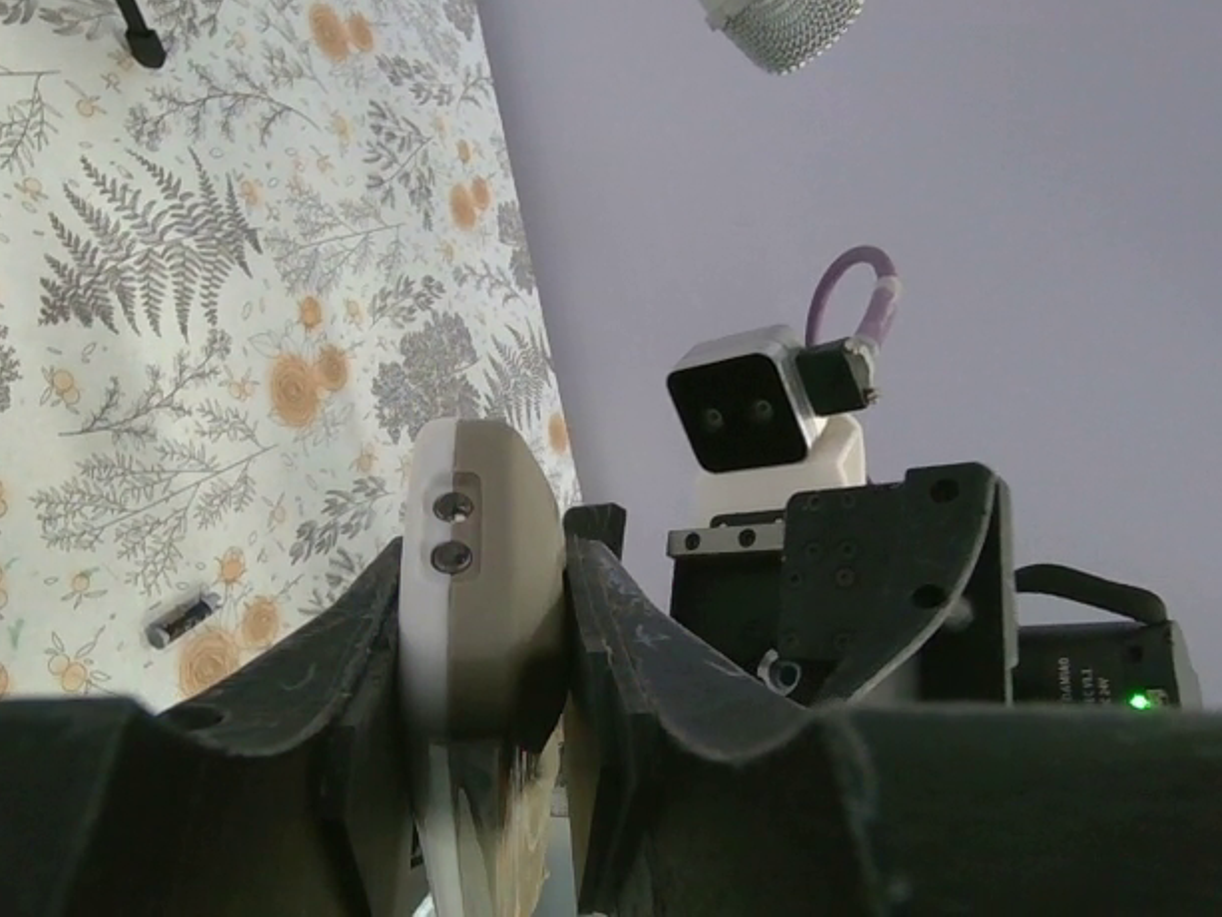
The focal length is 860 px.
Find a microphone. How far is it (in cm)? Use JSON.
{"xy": [784, 4], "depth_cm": 27.6}
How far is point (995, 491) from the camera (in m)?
0.211
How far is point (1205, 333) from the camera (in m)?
0.634
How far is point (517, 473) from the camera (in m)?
0.116
